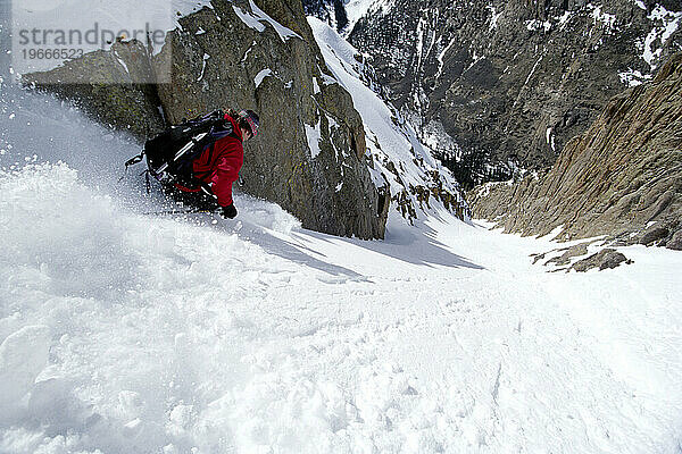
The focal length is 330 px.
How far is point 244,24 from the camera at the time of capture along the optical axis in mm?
9492

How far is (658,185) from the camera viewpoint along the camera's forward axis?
53.5 feet

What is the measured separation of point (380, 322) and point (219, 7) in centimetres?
938

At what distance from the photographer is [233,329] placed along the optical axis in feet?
8.53

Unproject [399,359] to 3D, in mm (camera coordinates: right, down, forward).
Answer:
(519, 1174, 2910)

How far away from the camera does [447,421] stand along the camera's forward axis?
2.32 m

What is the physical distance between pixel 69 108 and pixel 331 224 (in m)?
8.56

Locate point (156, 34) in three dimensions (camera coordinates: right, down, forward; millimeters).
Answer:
(-4028, -4202, 7160)

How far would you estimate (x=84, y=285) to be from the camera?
2.45m

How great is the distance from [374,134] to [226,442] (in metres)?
47.7

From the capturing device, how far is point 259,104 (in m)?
9.66

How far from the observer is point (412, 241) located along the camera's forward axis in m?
20.0

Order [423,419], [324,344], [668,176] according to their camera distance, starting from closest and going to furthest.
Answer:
1. [423,419]
2. [324,344]
3. [668,176]

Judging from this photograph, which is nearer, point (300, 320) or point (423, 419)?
point (423, 419)

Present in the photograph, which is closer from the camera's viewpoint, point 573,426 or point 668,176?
point 573,426

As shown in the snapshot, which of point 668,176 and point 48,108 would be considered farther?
point 668,176

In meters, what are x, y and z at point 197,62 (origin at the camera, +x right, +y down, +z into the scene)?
(-3.46, -3.95, 7.90)

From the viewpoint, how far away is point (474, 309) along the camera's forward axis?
16.4 ft

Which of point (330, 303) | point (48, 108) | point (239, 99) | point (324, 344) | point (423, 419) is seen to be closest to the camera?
point (423, 419)

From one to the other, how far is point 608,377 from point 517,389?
1260mm

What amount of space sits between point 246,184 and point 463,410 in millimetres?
7670

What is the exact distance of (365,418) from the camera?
2146 mm

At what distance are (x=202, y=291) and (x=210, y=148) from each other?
308 centimetres
